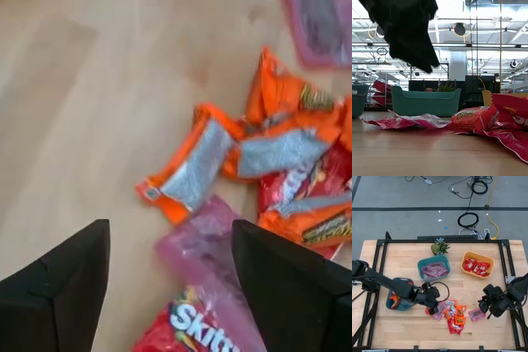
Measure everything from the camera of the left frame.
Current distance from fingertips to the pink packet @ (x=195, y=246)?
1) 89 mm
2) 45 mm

1

